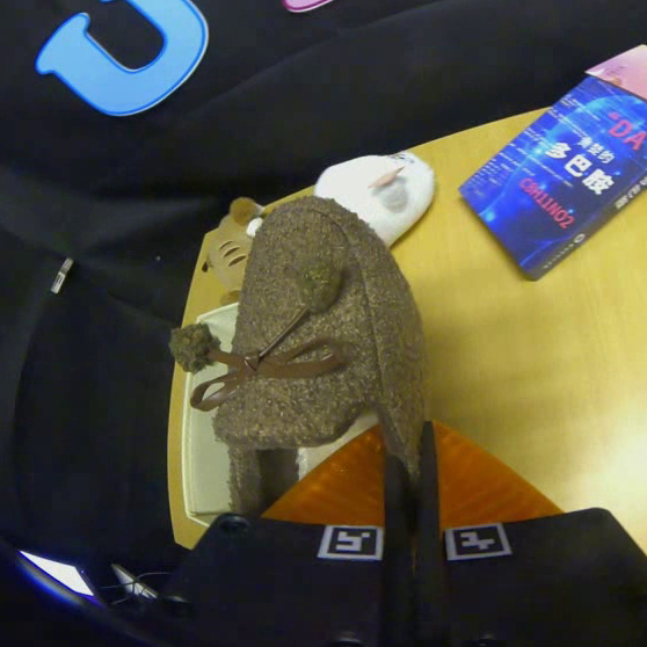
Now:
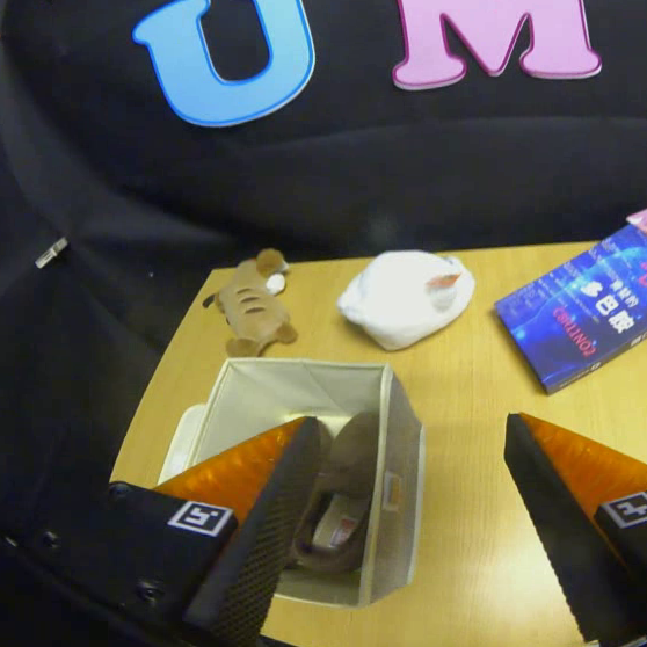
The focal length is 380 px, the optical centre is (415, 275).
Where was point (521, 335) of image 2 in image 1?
[490, 217]
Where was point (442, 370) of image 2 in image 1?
[420, 270]
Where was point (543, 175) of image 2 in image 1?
[484, 51]
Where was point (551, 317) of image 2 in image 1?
[519, 190]
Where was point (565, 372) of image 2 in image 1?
[544, 251]
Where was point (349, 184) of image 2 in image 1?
[291, 115]
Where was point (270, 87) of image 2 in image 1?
[176, 59]
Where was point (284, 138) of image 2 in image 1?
[211, 95]
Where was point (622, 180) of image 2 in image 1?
[578, 42]
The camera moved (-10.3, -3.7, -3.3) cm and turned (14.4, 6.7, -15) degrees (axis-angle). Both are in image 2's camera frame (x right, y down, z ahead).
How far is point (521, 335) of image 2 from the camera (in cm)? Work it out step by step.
Match in image 1: (490, 217)
Lens distortion: too large to triangulate
Depth ~ 49.6 cm
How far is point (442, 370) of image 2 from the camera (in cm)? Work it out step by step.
Match in image 1: (420, 270)
Lens distortion: too large to triangulate
Depth ~ 51.5 cm
